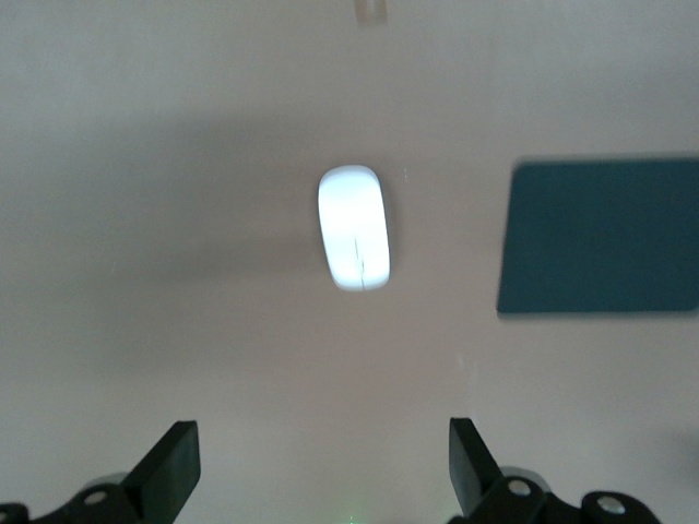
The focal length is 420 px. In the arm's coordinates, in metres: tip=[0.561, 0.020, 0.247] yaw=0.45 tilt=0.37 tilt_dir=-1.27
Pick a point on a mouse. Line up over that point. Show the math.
Mouse: at (354, 241)
Where the gripper would land: (355, 214)
Error right in the image ≈ -0.002 m
Error up in the image ≈ -0.027 m
Image right, in the arm's axes = (cos(yaw), sin(yaw)) = (cos(0.45), sin(0.45)) = (0.900, 0.435)
Image up, in the arm's axes = (-sin(yaw), cos(yaw)) = (-0.435, 0.900)
Move = error right · image right + error up · image up = -0.002 · (0.900, 0.435) + (-0.027) · (-0.435, 0.900) = (0.010, -0.025) m
New position = tip + move = (0.561, 0.020) + (0.010, -0.025) = (0.571, -0.005) m
Length of the move = √(0.010² + (-0.025)²) = 0.027 m
Lined up before the move (within 0.02 m)? 0.027 ≥ 0.02, so no
